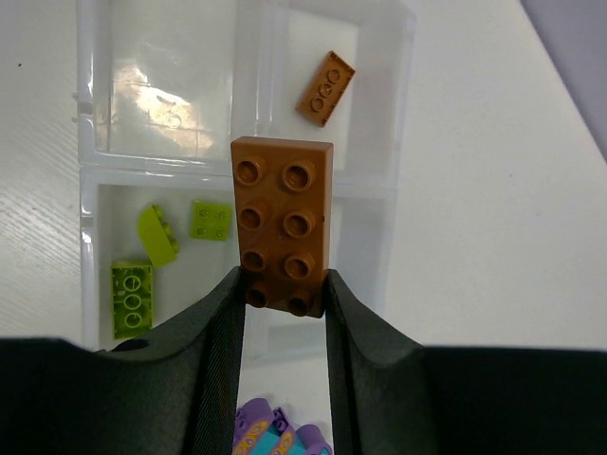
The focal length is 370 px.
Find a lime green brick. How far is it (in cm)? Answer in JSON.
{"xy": [211, 218], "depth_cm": 32.6}
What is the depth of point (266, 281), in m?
0.136
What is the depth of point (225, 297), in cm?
10.9
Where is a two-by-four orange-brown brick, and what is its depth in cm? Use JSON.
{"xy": [283, 177], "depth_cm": 11.4}
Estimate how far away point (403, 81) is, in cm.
30.8
